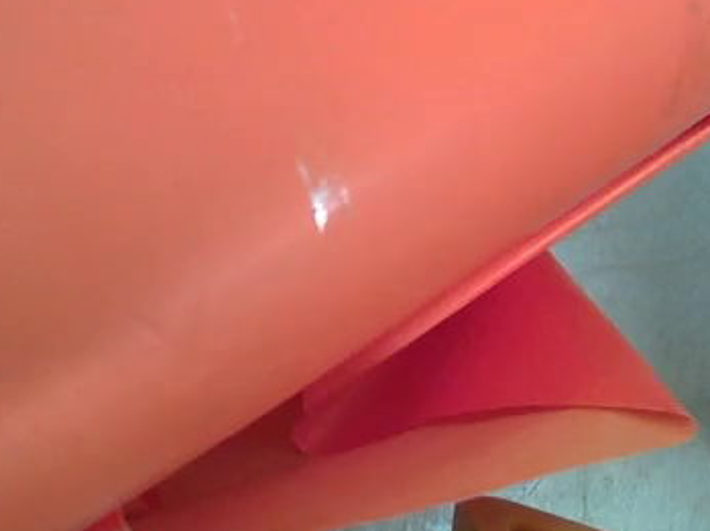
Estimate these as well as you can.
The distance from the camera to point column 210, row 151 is 46 millimeters.
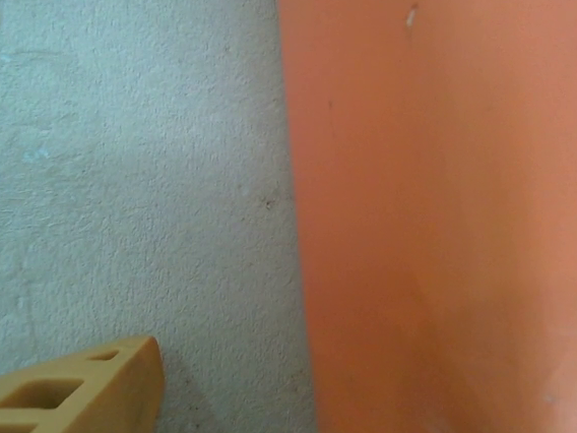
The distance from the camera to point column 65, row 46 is 94 millimeters.
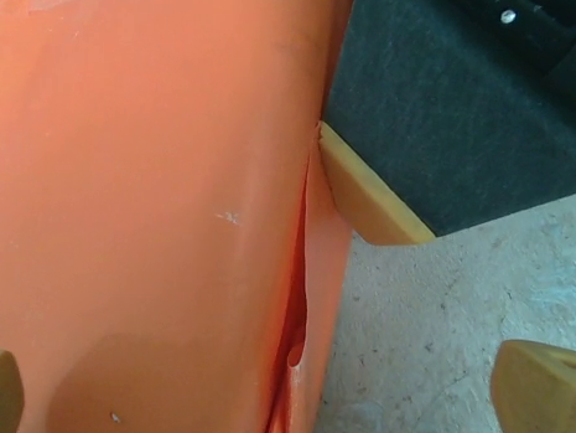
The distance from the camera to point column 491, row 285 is 157 millimeters.
